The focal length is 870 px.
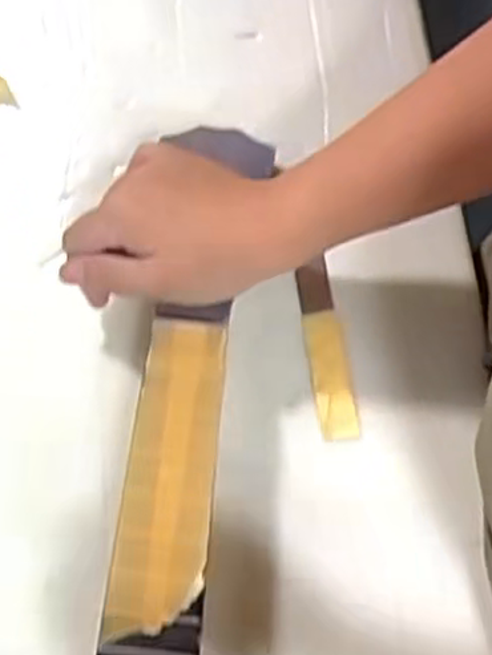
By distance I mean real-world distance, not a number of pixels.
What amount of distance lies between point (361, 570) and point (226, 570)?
65mm

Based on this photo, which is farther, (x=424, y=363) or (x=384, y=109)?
(x=424, y=363)

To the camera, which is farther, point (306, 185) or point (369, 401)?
point (369, 401)

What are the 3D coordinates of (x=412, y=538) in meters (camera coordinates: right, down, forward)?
(0.082, 0.102, 0.442)

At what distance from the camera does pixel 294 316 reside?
460mm

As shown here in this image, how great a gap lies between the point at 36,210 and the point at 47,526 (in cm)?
17.1

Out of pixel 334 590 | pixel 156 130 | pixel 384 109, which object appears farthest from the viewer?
pixel 156 130

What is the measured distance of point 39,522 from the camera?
447 mm

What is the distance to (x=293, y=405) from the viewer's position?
0.46 meters

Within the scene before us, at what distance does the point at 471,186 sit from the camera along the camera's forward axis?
375 millimetres

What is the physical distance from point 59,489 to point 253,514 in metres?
0.10

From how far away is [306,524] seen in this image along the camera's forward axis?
0.44 meters

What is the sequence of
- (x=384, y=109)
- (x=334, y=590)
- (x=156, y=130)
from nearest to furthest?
(x=384, y=109) < (x=334, y=590) < (x=156, y=130)

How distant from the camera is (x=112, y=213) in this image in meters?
0.41

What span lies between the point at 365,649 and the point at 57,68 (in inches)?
14.04

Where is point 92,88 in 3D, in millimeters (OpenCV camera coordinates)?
(-91, -142, 502)

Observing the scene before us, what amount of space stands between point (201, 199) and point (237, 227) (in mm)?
24

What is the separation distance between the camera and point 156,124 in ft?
1.64

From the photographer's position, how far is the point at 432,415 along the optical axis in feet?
1.50

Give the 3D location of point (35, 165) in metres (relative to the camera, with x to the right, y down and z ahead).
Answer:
(-0.121, -0.093, 0.490)

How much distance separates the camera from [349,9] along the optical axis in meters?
0.52

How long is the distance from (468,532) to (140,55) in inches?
12.63

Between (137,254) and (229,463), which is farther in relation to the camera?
(229,463)
